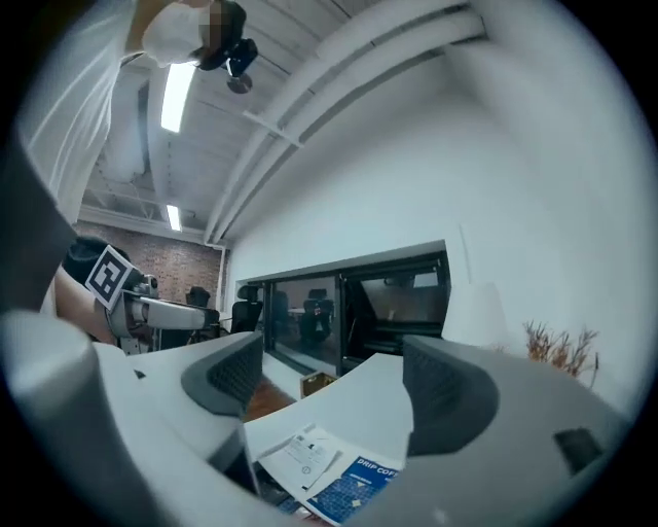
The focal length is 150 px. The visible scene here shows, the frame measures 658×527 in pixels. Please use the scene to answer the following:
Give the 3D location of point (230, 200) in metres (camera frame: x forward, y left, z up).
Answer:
(2.049, 1.563, 0.930)

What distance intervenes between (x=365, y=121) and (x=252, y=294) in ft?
6.929

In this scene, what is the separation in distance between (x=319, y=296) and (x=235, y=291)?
2171 mm

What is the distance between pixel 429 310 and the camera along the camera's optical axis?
1.038 meters

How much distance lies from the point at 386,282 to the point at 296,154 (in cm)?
162.3

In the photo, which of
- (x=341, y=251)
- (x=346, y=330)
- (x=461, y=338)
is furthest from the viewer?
(x=346, y=330)

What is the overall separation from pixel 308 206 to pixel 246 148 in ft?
2.664

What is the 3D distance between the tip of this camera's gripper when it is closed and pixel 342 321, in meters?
1.348

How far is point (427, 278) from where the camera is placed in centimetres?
105.6

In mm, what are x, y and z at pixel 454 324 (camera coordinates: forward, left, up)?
(366, -365, -191)

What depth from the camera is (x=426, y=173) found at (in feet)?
2.527

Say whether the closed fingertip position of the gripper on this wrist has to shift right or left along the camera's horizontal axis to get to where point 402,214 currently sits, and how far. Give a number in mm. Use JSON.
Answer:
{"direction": "right", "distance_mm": 429}

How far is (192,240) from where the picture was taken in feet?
9.284

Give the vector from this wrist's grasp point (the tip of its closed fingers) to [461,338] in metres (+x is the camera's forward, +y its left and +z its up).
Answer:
(0.222, -0.368, -0.165)

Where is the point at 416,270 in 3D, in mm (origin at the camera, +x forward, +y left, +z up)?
(1014, -604, -70)

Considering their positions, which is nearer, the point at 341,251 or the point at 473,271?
the point at 473,271

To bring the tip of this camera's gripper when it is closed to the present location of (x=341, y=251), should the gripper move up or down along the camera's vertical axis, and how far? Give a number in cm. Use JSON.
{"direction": "up", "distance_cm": 11.7}

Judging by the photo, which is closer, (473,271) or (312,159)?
(473,271)

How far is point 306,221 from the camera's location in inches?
58.47

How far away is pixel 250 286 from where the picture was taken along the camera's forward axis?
1614 millimetres

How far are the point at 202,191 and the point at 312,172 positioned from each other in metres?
1.881

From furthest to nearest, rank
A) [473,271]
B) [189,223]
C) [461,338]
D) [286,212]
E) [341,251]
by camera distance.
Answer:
1. [189,223]
2. [286,212]
3. [341,251]
4. [473,271]
5. [461,338]

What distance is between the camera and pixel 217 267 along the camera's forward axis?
3.329 meters

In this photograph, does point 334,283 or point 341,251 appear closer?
point 341,251

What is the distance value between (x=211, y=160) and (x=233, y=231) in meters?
2.118

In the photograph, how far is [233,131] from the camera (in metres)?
1.165

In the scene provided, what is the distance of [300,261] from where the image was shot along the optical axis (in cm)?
145.3
